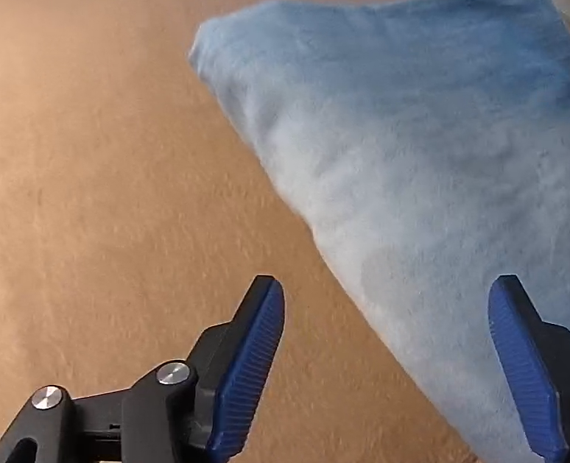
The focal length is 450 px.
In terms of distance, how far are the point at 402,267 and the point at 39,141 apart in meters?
0.20

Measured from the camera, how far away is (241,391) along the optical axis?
8.5 centimetres

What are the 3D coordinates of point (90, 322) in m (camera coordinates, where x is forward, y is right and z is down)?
(0.177, -0.082, 0.039)

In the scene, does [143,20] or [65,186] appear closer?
[65,186]

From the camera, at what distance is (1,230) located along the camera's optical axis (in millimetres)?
191

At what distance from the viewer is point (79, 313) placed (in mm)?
178

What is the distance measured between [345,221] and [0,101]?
227 mm

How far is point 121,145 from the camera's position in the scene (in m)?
0.23

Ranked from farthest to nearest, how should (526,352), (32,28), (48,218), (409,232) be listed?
(32,28), (48,218), (409,232), (526,352)

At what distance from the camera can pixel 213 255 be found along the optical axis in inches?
8.01

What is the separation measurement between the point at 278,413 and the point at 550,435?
0.12m

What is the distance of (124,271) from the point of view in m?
0.19

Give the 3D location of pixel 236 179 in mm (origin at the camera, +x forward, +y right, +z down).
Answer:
(229, -25, -25)

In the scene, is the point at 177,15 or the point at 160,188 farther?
the point at 177,15

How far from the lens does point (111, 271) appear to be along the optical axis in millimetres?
192

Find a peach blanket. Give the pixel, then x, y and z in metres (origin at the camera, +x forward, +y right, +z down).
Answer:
(28, 194), at (0.206, -0.133, -0.014)

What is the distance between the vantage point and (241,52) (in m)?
0.19

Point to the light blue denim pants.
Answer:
(433, 179)

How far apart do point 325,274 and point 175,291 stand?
0.07 meters
